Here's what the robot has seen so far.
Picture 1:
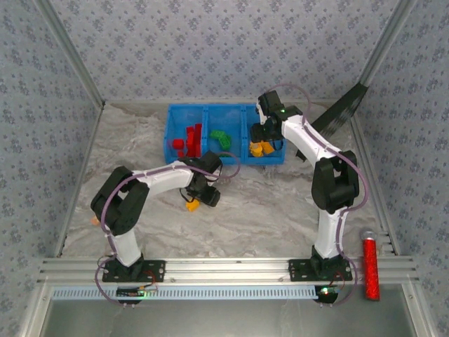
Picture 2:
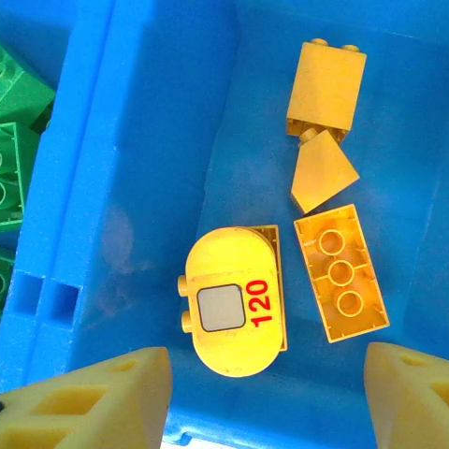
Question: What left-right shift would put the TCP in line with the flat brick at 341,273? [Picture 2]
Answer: Roughly 3.8 centimeters right for the flat brick at 341,273.

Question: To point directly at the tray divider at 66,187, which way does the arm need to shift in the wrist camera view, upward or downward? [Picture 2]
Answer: Up, as the camera sees it.

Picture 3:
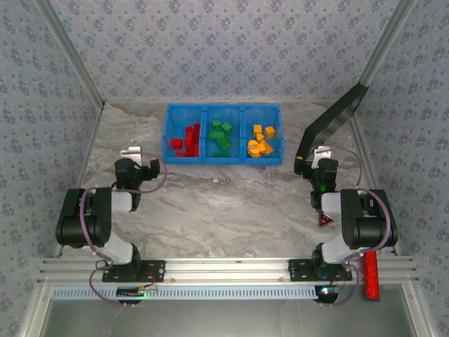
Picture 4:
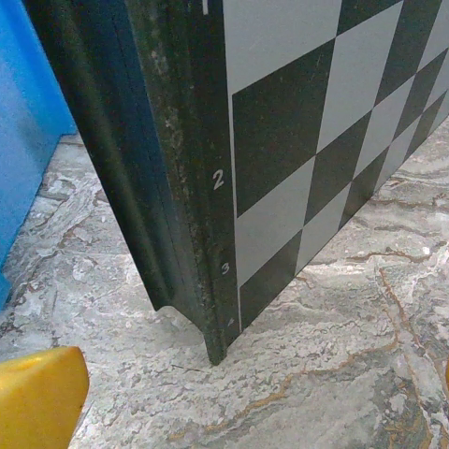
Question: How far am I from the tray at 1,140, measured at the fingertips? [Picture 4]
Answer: 17.6 centimeters away.

